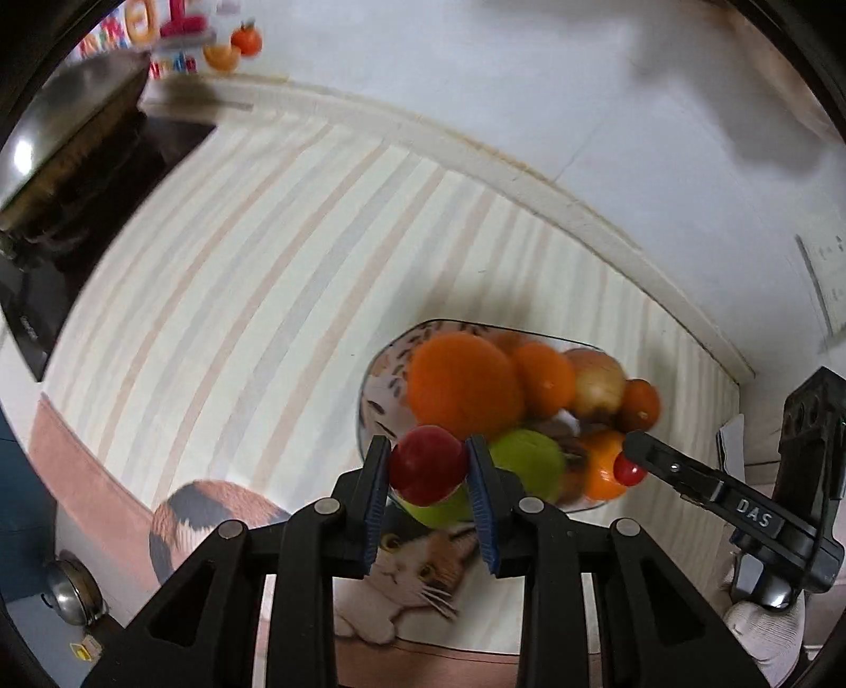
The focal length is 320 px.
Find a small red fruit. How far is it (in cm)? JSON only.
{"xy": [427, 464], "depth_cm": 11.0}
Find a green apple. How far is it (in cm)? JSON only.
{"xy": [529, 460], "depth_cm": 16.9}
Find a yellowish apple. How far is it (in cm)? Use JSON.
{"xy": [597, 383], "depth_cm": 23.8}
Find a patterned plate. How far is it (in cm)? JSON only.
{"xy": [377, 391], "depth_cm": 23.6}
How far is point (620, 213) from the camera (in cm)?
31.0
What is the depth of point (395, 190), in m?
0.317
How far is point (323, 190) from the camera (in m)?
0.297
